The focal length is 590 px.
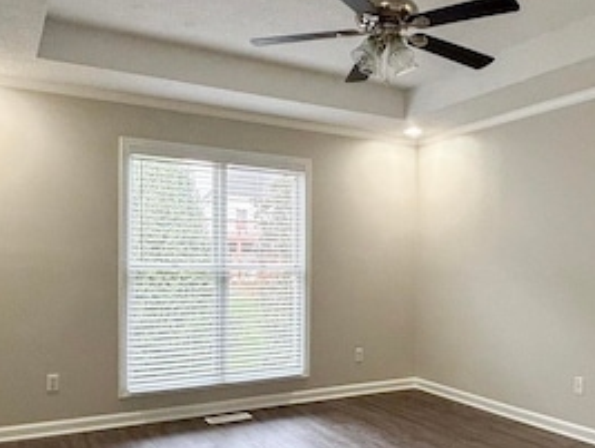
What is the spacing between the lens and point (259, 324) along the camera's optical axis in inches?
201

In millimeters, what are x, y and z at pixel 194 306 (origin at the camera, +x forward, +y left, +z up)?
(4863, 806, -687)

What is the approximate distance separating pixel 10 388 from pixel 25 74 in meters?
2.16

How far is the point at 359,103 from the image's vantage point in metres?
5.02

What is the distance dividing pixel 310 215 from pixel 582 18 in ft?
8.79

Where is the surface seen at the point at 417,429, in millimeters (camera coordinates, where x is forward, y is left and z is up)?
(4379, -938, -1584)

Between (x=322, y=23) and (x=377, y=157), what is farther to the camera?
(x=377, y=157)

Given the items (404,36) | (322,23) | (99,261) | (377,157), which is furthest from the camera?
(377,157)

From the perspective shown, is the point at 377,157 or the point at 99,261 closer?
the point at 99,261

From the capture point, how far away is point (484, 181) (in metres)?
5.14

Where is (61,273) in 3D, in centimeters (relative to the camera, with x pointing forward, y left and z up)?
(447, 169, -38)

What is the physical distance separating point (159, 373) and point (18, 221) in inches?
59.3

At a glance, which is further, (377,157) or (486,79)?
(377,157)

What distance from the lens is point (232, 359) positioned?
498 cm

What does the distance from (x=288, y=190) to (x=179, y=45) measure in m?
1.55

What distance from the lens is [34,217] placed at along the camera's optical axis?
441 centimetres

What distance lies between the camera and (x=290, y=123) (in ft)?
17.3

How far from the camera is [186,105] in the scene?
4.86 m

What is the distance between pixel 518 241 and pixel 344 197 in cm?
165

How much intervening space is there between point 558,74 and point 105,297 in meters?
3.60

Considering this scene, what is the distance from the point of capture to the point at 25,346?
14.2 feet

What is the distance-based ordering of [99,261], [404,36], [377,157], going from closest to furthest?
[404,36], [99,261], [377,157]

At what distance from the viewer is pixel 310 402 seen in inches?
206
